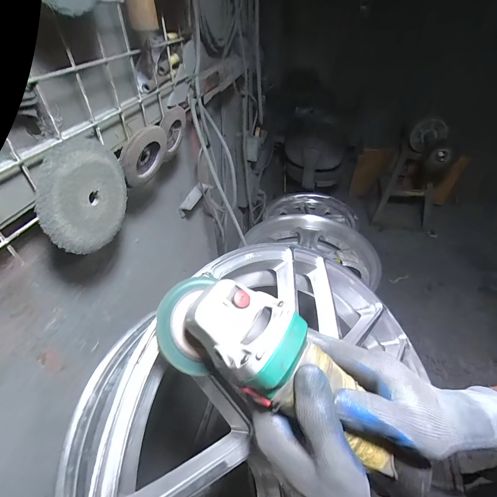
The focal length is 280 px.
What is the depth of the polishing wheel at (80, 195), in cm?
32.8
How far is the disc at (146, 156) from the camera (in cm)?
41.0
